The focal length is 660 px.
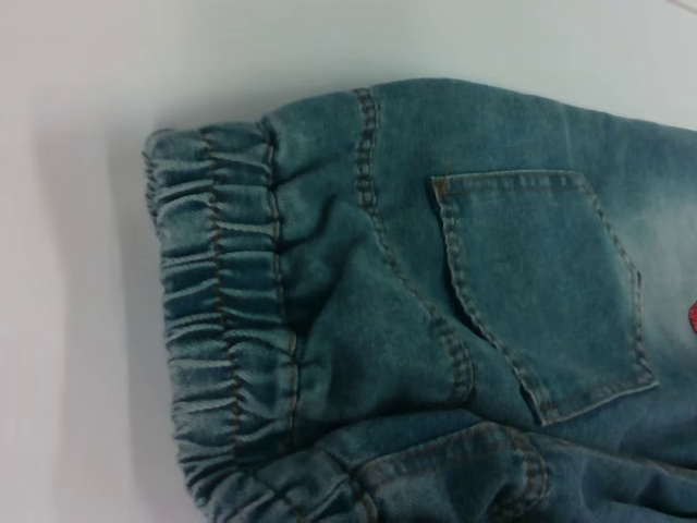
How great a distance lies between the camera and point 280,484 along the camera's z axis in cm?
20.2

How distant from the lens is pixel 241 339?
208 mm

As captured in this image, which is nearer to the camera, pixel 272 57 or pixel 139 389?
pixel 139 389

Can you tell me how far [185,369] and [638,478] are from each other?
20.9cm

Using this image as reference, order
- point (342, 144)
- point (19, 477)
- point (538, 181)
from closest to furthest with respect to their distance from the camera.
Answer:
1. point (19, 477)
2. point (342, 144)
3. point (538, 181)

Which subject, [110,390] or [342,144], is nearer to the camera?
[110,390]

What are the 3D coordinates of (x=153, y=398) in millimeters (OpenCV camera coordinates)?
(-57, 41, 204)

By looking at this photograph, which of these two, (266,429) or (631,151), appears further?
(631,151)

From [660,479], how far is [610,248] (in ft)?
0.375

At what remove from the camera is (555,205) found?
331 mm

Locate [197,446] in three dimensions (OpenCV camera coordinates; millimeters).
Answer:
(-42, 54, 198)

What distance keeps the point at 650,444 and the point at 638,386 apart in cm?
2.6

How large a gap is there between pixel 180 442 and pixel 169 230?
0.064 meters

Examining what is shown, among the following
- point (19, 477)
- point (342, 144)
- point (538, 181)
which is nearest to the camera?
point (19, 477)

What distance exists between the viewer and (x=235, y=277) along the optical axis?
21.3 centimetres

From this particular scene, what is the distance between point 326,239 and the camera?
0.767 feet

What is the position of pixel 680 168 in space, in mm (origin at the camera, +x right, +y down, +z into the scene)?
(204, -58, 403)

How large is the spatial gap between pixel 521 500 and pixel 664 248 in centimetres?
20.3

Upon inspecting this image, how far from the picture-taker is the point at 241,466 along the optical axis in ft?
0.664

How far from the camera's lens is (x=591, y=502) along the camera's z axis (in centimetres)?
27.0

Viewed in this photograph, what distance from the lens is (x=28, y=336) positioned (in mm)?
189

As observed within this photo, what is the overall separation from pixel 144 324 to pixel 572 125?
250 millimetres

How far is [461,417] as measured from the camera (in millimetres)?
238
